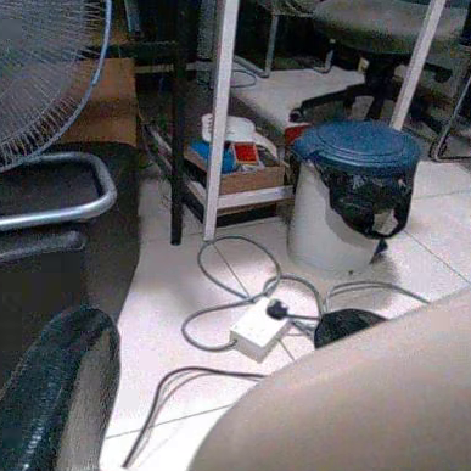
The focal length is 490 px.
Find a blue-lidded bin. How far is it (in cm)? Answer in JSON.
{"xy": [357, 173], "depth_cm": 98.5}
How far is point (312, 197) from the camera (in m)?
1.086
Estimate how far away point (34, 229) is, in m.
0.723
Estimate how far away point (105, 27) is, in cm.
65.8
